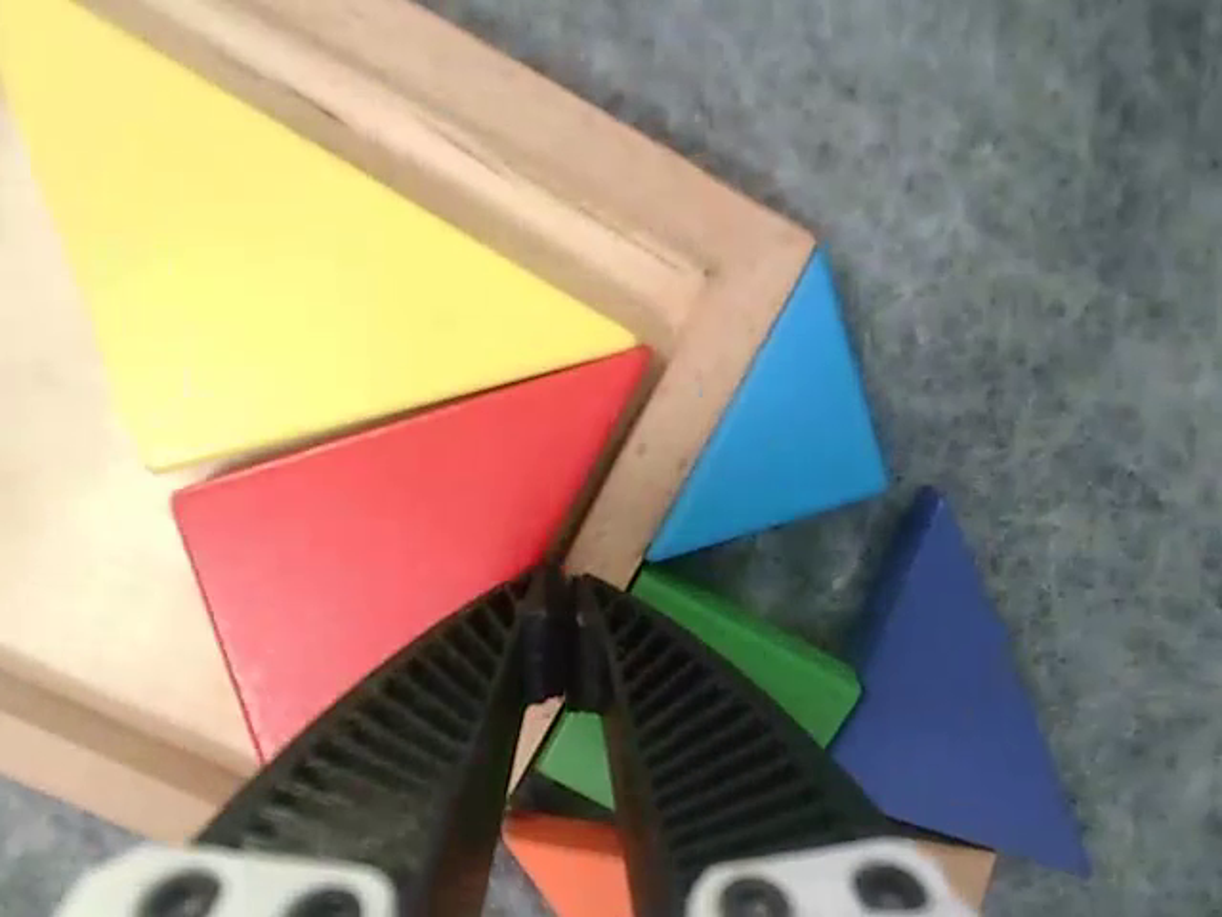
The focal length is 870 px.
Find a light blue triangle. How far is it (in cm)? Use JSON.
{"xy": [783, 430], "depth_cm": 11.9}
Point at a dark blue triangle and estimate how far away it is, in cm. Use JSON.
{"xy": [946, 688], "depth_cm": 12.8}
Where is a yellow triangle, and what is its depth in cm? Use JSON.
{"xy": [289, 268], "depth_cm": 11.6}
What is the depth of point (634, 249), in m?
0.118
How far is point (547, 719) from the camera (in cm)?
12.9
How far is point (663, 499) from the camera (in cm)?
12.1
